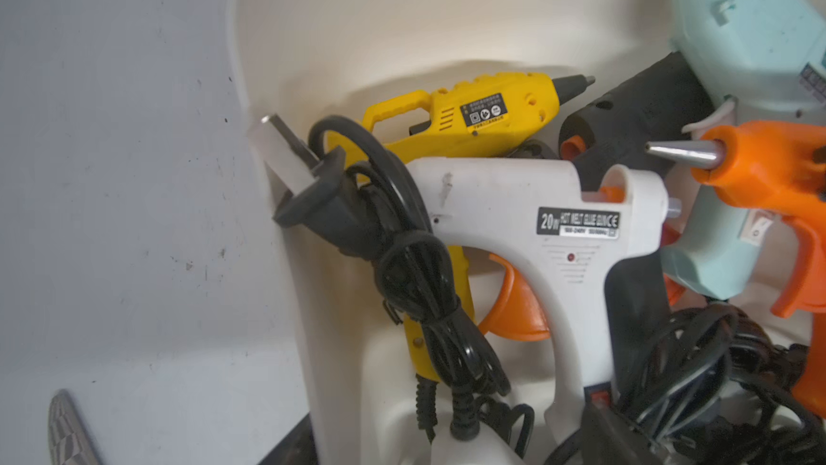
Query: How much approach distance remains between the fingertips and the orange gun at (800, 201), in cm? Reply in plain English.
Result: Moving straight along its axis, the tool tip reaches the level of the orange gun at (800, 201) after 2.2 cm.
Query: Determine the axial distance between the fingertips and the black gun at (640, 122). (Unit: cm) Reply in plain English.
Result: The remaining forward travel before the fingers are even with the black gun at (640, 122) is 5.8 cm.
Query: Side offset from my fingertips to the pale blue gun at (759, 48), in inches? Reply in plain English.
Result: Measured sideways from the fingers, the position of the pale blue gun at (759, 48) is 4.4 in to the right.
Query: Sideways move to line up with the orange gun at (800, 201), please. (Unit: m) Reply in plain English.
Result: With respect to the gripper tips, the lateral displacement of the orange gun at (800, 201) is 0.105 m to the right.
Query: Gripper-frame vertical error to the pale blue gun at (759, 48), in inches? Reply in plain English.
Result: The TCP, moving up or down in the end effector's frame to center on the pale blue gun at (759, 48), needs to go 3.5 in up.
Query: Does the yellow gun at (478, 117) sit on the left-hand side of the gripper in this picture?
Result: No.
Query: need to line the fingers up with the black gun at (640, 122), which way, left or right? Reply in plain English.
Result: To line up with the black gun at (640, 122), the gripper must shift right.
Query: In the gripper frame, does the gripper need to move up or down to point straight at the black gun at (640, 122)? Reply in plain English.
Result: In the tool frame, the vertical direction toward the black gun at (640, 122) is up.
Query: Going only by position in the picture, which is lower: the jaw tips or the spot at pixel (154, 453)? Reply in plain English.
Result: The spot at pixel (154, 453) is lower in the picture.
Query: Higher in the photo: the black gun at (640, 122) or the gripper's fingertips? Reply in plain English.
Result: In the photo, the black gun at (640, 122) appears higher than the gripper's fingertips.
